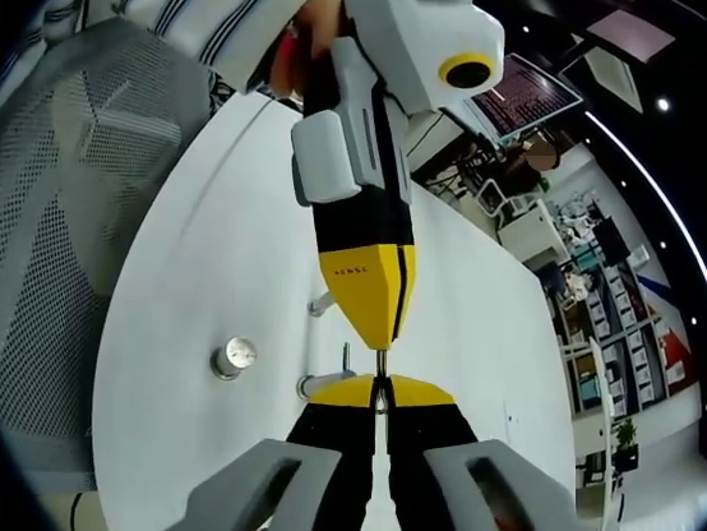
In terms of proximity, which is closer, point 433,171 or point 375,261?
point 375,261

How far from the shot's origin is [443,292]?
1.389 feet

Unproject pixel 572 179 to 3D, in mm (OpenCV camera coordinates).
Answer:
(4446, -1746, 3988)

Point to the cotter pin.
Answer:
(384, 365)

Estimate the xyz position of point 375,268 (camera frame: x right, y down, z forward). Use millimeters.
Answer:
(8, 1, 96)

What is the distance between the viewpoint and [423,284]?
400 millimetres

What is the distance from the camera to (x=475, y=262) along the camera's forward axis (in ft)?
1.83

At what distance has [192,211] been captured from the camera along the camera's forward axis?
228 mm

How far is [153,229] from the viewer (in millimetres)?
196

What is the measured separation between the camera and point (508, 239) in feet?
10.14

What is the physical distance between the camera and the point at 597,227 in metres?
2.48

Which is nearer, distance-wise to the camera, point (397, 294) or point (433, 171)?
point (397, 294)

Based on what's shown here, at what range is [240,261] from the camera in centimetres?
24.2

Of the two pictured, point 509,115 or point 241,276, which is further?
point 509,115

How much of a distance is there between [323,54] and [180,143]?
10.78 inches

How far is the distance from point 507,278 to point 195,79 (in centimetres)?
79.3

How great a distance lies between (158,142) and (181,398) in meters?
0.27

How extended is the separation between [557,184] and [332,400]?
6128mm
